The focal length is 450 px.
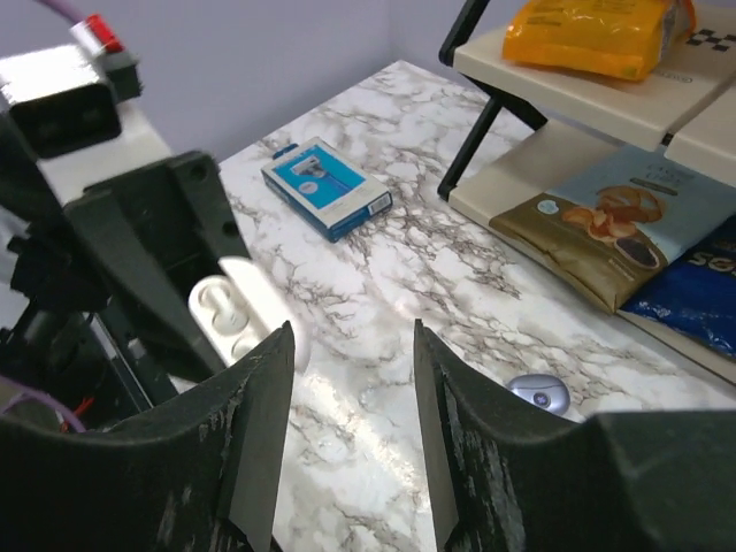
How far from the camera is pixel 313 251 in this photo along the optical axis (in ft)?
2.10

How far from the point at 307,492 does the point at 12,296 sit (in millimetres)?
338

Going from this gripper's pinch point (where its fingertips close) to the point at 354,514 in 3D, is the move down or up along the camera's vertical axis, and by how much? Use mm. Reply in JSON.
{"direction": "down", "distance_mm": 205}

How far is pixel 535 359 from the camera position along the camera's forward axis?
0.50 metres

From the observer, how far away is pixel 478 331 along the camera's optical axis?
53.3 cm

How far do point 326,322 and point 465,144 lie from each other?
0.32 metres

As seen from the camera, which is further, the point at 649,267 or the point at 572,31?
the point at 649,267

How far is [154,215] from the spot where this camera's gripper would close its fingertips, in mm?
144

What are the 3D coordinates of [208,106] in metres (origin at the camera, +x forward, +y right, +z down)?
(0.762, -0.276, -0.292)

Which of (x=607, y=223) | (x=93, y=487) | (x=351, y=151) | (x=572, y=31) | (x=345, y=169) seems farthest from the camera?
(x=351, y=151)

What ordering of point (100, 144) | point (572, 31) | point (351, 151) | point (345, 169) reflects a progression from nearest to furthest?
1. point (100, 144)
2. point (572, 31)
3. point (345, 169)
4. point (351, 151)

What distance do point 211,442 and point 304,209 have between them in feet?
1.98

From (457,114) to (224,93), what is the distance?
0.41m

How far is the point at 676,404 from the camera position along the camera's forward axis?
0.46 m

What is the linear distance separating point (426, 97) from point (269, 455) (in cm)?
84.1

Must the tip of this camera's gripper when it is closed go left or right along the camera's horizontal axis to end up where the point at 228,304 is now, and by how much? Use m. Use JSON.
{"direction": "left", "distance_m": 0.059}

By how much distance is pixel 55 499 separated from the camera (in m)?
0.04

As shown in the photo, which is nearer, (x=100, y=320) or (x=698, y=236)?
(x=698, y=236)

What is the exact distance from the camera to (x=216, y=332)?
0.20m

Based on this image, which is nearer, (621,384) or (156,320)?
(156,320)

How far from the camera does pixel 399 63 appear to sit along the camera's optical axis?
0.94 m

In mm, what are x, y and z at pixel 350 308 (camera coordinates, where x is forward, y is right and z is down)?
(574, -26, 38)

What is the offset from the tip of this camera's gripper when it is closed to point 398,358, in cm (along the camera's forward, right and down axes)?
(37.5, 3.8, 7.3)

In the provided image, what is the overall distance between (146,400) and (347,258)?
30.5cm

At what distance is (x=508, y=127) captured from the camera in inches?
30.17

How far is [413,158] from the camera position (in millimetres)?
742

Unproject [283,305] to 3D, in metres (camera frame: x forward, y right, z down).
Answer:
(0.200, -0.039, 0.012)
